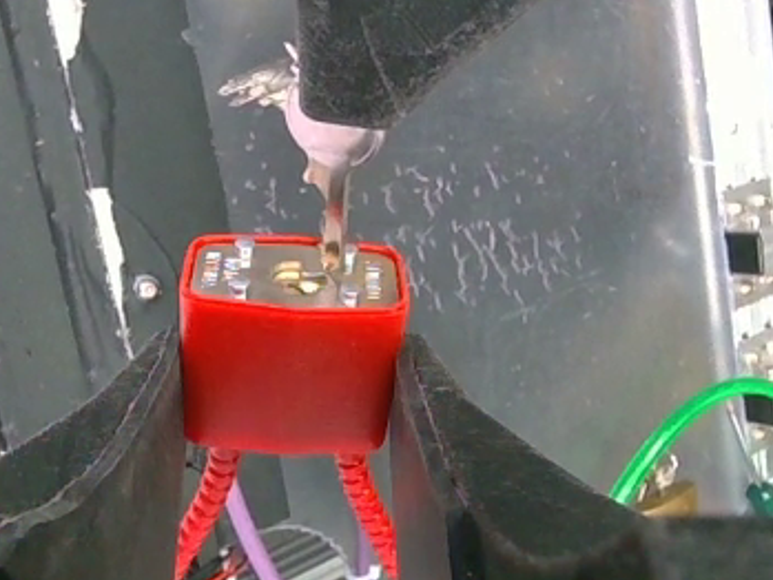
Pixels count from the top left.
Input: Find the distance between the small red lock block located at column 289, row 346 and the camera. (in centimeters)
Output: 12.5 cm
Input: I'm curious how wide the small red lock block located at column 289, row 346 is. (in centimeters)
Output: 3.1 cm
